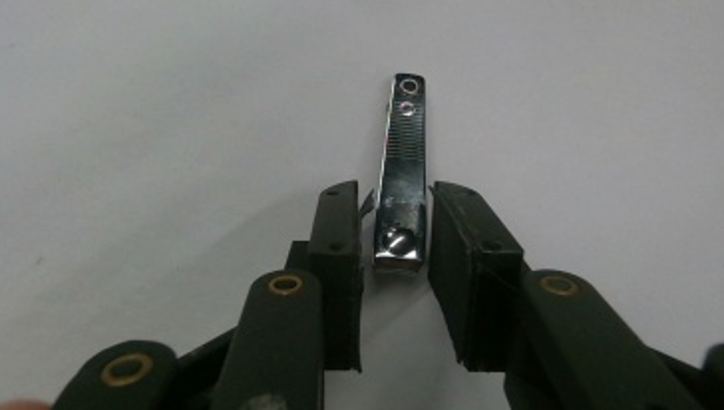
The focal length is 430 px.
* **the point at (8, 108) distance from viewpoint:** 11.8 centimetres
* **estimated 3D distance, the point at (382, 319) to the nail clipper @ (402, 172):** 3.7 centimetres
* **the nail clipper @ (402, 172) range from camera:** 10.0 centimetres
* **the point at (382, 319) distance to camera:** 10.6 centimetres
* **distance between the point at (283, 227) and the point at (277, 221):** 0.2 centimetres
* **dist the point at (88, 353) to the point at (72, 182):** 4.5 centimetres
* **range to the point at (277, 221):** 11.2 centimetres
